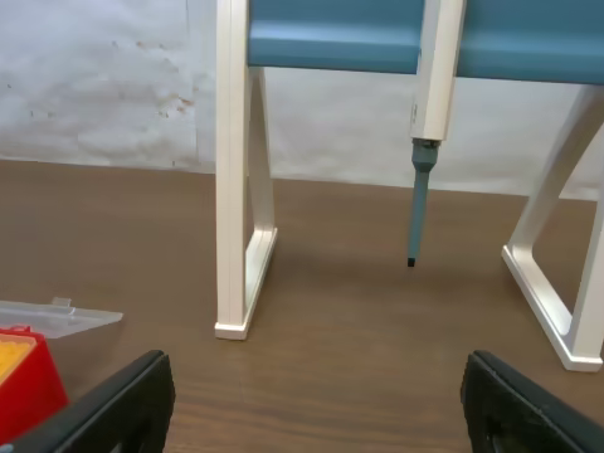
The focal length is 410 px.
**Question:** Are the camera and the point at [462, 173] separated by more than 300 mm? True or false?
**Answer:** True.

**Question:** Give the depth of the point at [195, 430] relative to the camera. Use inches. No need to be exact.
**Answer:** It's 11 in away.

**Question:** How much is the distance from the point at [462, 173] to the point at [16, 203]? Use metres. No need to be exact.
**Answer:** Approximately 0.62 m.

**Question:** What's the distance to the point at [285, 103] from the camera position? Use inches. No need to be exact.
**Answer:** About 23 in.

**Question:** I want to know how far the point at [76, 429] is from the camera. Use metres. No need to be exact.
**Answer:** Around 0.06 m.

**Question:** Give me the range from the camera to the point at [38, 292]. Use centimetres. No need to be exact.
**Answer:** Close to 39 cm.

